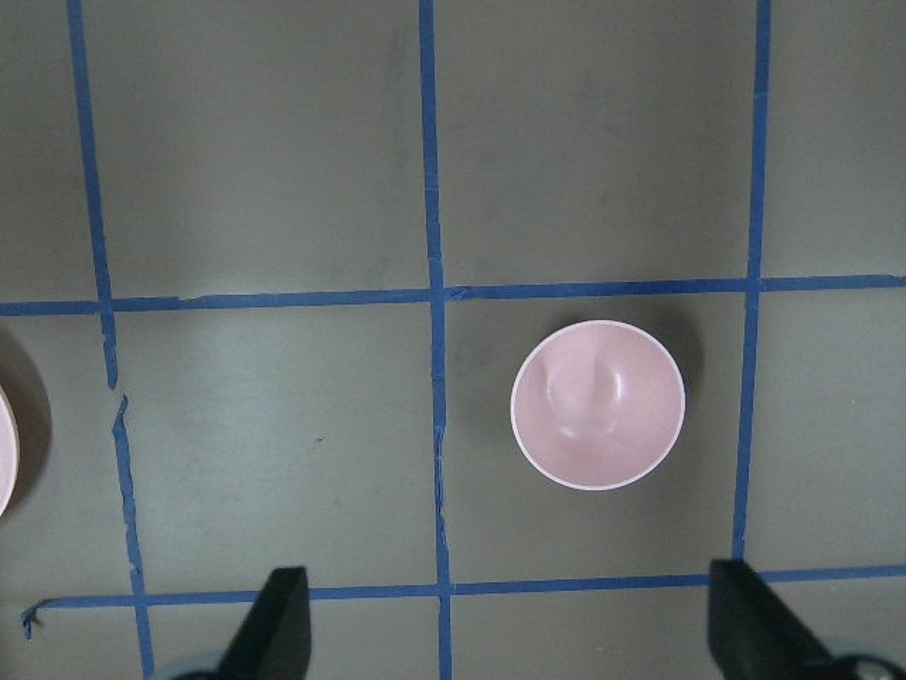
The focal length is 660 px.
<question>Please report the left/right offset of the bowl at (x=599, y=395) from the gripper. Give it in centimeters. A rough figure will do.</question>
<answer>right by 9</answer>
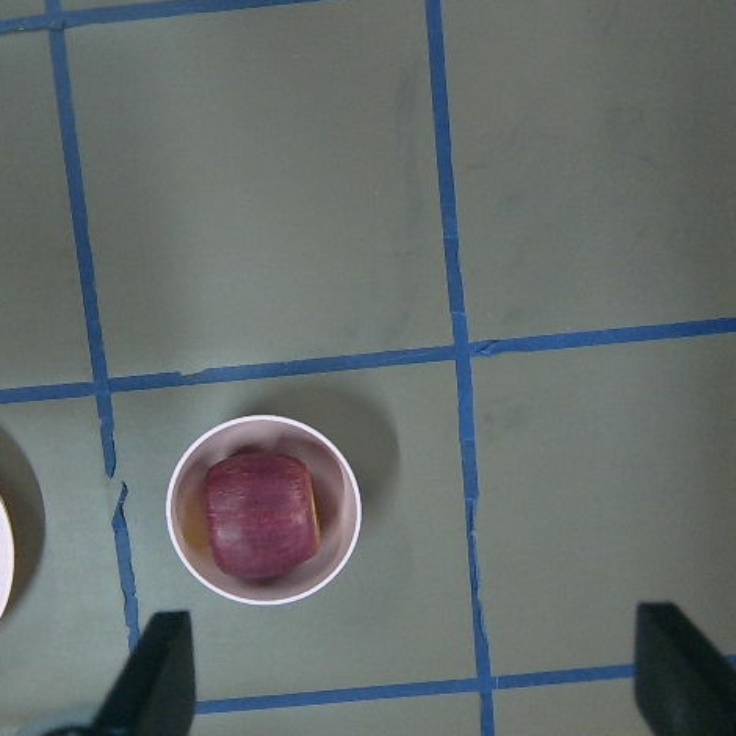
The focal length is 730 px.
<question>Please report the left/right offset of the bowl at (x=277, y=434) from the gripper. Give it in centimeters. A rough figure will do.</question>
<answer>left by 7</answer>
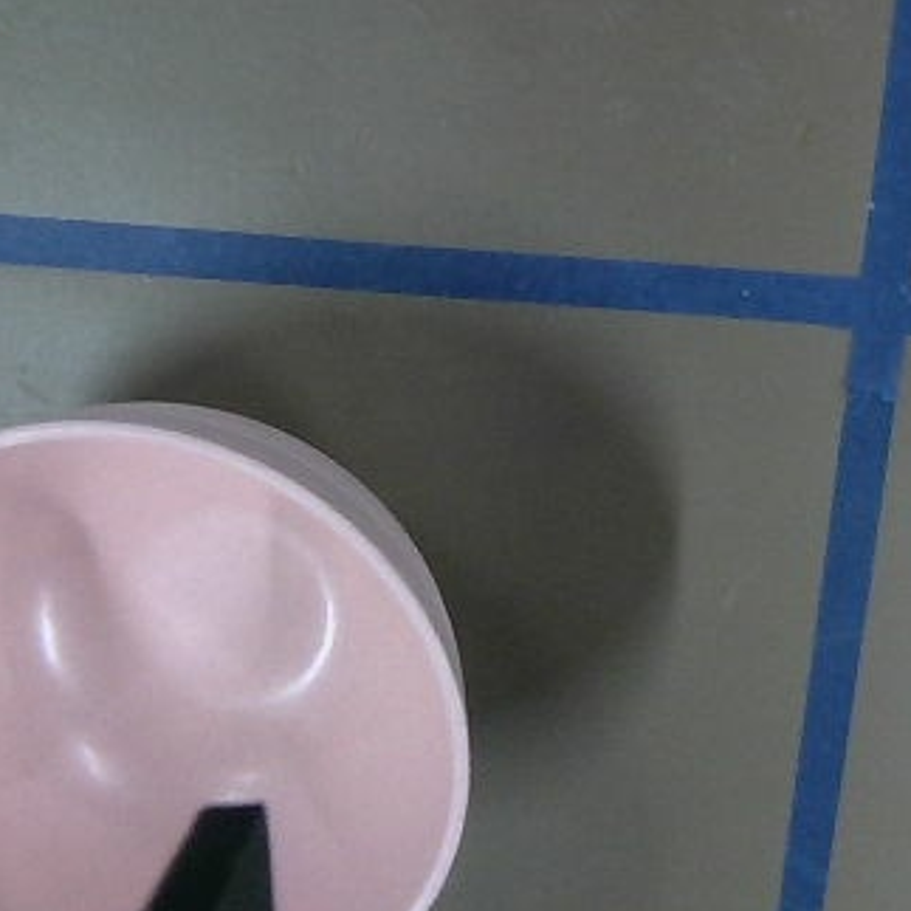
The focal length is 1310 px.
<question>Please report the left/right offset of the bowl at (x=102, y=621) from the gripper. Give it in centimeters. A rough figure will do.</question>
<answer>left by 11</answer>
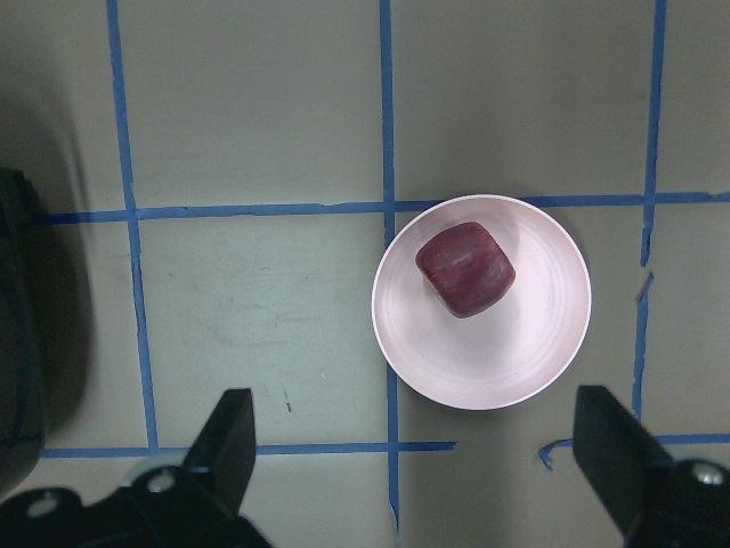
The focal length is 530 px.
<question>Please report the left/right offset of the wide pink plate at (x=487, y=360) from the gripper. Give it in centimeters. A rough figure will do.</question>
<answer>right by 9</answer>
